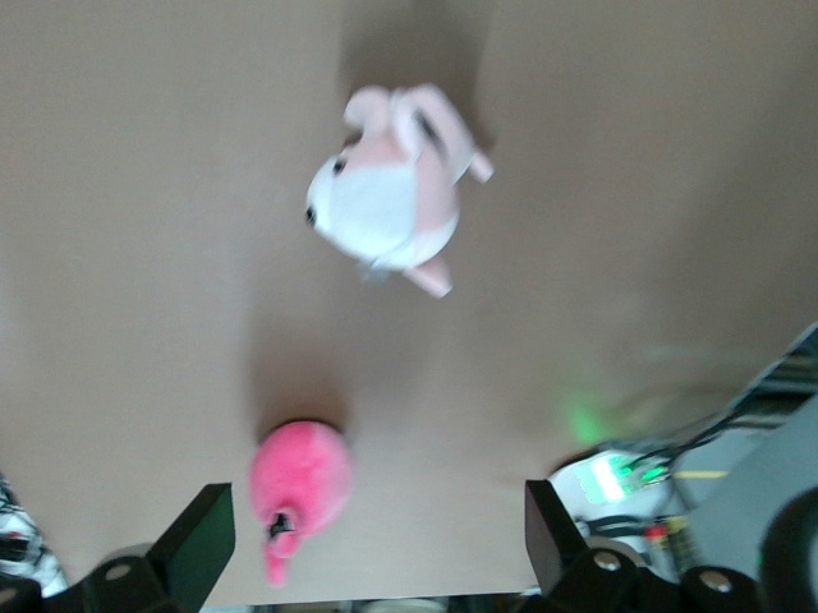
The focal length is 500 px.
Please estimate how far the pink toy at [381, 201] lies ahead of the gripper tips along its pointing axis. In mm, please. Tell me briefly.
Estimated 204 millimeters.

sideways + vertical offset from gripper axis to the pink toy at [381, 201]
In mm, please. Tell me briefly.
Shift 9 millimeters to the left and 114 millimeters up.

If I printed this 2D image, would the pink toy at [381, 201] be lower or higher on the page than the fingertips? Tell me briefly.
The pink toy at [381, 201] is higher in the 2D image.

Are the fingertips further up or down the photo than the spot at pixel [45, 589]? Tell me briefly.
The fingertips are further up in the photo.

